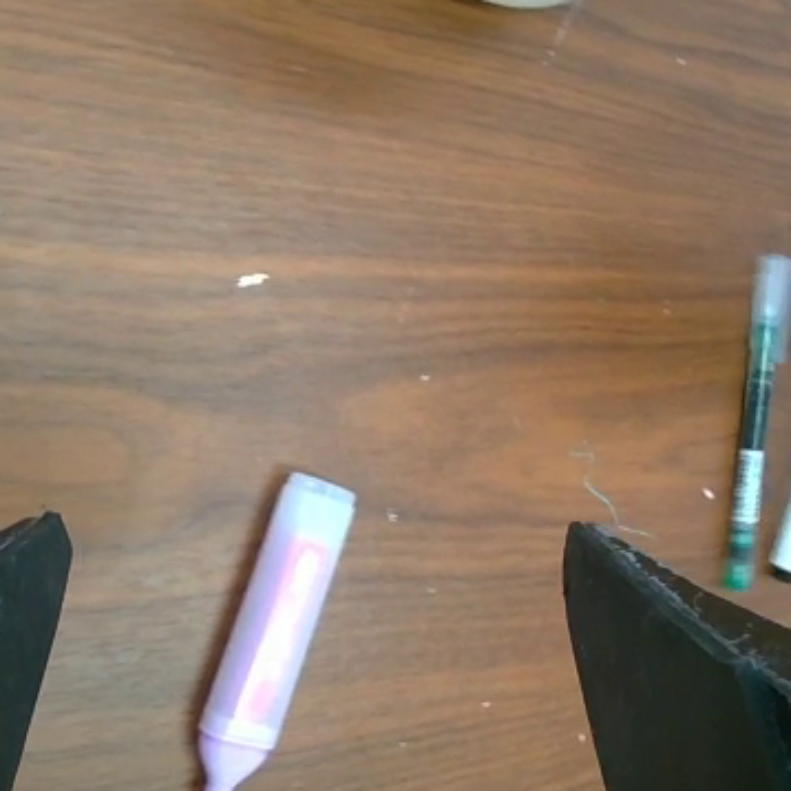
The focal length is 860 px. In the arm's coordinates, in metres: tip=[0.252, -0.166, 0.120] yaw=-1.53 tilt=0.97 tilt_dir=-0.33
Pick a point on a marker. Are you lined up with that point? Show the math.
Marker: pixel (275, 635)
Going straight down, the gripper lands at: (148, 501)
Gap right in the image ≈ 0.033 m
Gap up in the image ≈ -0.038 m
Image right, in the arm's axes = (cos(yaw), sin(yaw)) = (cos(-1.53), sin(-1.53)) = (0.041, -0.999)
Image up, in the arm's axes = (-sin(yaw), cos(yaw)) = (0.999, 0.041)
Move = gap right * image right + gap up * image up = 0.033 * (0.041, -0.999) + (-0.038) * (0.999, 0.041) = (-0.037, -0.035) m
Goal = tip + move = (0.252, -0.166) + (-0.037, -0.035) = (0.215, -0.201) m
Length of the move = sqrt((-0.037)^2 + (-0.035)^2) = 0.051 m
Lined up (within 0.02 m)? 0.051 >= 0.02, so no
